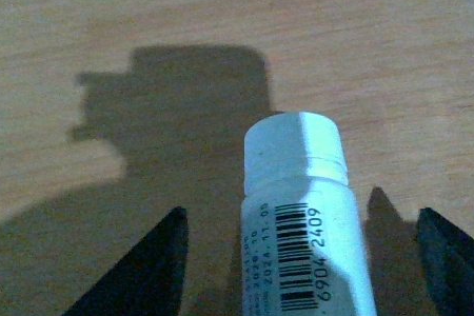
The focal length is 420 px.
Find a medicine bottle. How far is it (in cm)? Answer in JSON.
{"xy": [308, 240], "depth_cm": 9.3}
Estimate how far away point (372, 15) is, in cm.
16.6
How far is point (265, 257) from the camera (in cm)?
9.4
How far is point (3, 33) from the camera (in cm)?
17.1
